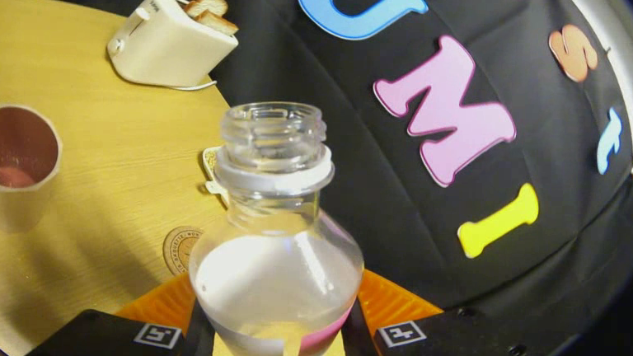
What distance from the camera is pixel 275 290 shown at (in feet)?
0.266

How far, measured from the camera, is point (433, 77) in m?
0.600

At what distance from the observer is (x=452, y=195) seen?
674mm

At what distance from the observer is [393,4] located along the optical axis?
1.819ft

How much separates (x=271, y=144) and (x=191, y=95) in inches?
22.20

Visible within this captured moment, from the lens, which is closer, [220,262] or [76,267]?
[220,262]

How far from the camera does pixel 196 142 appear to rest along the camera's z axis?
44.1 cm

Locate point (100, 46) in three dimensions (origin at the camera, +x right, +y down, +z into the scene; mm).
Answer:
(-428, -297, 349)

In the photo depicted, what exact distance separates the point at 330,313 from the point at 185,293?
0.208 ft

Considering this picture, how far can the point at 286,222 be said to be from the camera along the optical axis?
0.082 metres

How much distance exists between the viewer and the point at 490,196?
0.657m

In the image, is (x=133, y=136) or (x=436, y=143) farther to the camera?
(x=436, y=143)

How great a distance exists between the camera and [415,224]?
2.337 ft

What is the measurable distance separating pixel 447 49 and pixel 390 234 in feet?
1.942

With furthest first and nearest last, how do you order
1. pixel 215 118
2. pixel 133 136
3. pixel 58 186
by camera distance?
pixel 215 118 → pixel 133 136 → pixel 58 186

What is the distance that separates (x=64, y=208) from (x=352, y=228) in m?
0.674

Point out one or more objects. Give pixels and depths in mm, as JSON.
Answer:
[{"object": "uncapped bottle", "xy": [274, 257], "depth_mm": 83}]

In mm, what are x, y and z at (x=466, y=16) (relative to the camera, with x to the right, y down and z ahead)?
(442, -488, 531)
